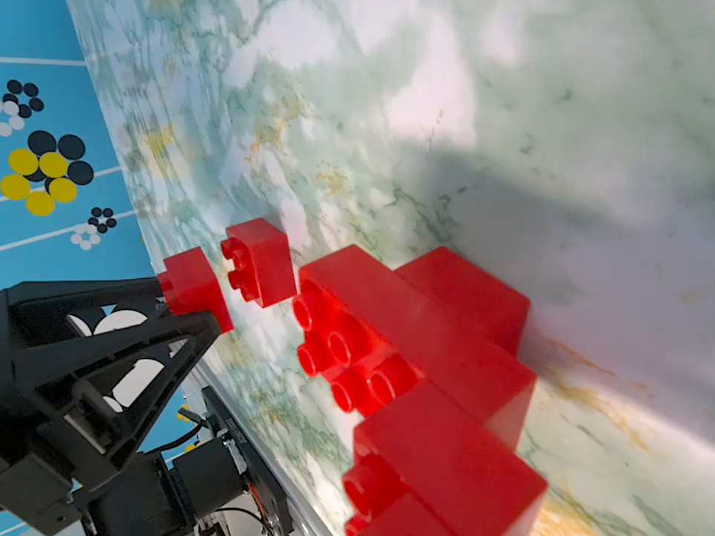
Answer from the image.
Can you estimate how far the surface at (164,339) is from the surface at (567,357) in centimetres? 18.3 cm
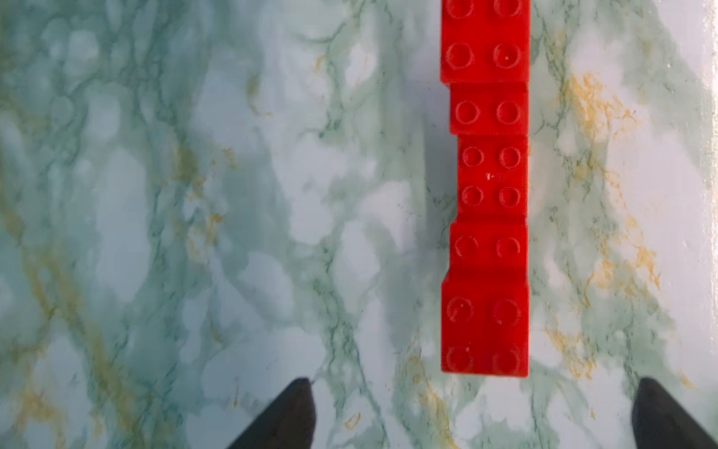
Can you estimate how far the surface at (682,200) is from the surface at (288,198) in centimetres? 21.1 cm
